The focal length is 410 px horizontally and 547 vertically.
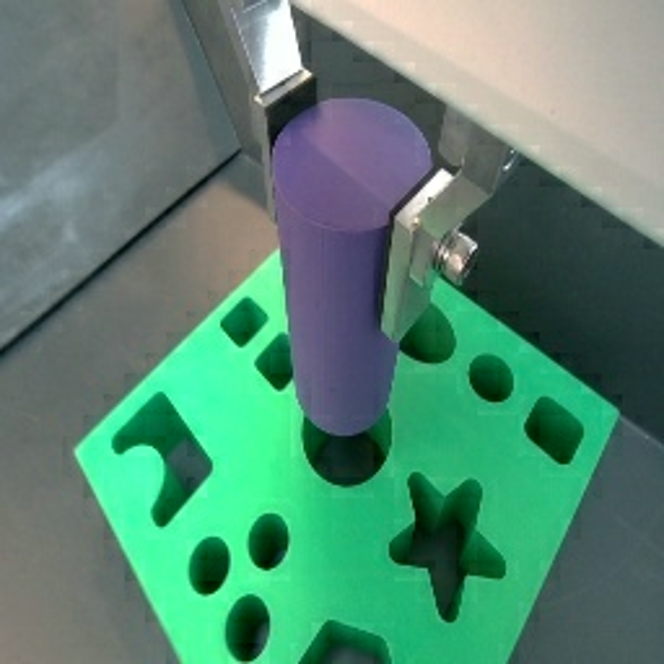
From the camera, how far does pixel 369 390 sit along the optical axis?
0.558 feet

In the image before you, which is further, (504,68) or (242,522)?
(242,522)

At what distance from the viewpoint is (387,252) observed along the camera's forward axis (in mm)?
124

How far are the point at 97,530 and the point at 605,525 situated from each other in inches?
12.96

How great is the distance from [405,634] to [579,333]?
196 millimetres

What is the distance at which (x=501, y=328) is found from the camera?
0.859 ft

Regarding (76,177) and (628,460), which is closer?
(628,460)

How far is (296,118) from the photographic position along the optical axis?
13.7 cm

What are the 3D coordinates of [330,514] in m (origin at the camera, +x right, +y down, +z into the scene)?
(0.003, 0.073, 0.215)

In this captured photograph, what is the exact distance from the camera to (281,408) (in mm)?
247

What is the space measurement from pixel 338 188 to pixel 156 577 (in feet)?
0.584

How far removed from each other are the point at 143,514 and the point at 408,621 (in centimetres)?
14.6

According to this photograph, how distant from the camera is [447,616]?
220 millimetres

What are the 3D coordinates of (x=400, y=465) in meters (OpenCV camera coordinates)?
(0.042, 0.056, 0.224)

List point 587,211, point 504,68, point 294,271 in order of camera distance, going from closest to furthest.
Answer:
1. point 504,68
2. point 294,271
3. point 587,211

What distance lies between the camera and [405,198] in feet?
0.392

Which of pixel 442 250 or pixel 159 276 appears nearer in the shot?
pixel 442 250

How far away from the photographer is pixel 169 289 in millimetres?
373

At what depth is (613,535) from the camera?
245mm

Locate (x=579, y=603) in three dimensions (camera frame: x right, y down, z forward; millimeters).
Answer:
(146, 117, 230)

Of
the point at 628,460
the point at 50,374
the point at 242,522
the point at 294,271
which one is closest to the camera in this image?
the point at 294,271

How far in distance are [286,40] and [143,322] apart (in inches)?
10.97

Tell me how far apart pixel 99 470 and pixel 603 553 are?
302 millimetres
